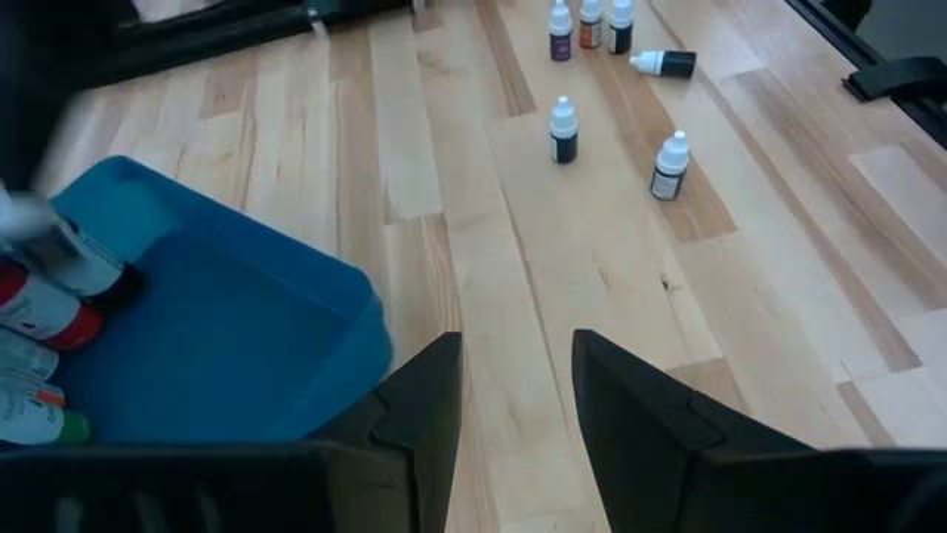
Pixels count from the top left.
<question>Where do I need to move, side to side and up and down, to be pointing at the white-capped bottle at (x=672, y=156)? Answer in millimetres.</question>
<answer>right by 106, then up by 22</answer>
<question>How much further along its pointing direction must the tool tip go to reach the level of the red-bodied bottle at (x=45, y=313)? Answer in millimetres. Just the number.</question>
<answer>171</answer>
<question>the depth at the white-capped bottle at (x=672, y=156)? Answer in millimetres. Just the number.</question>
<answer>285</answer>
<question>left or right of the gripper, the red-bodied bottle at (x=45, y=313)?</question>
<answer>left</answer>
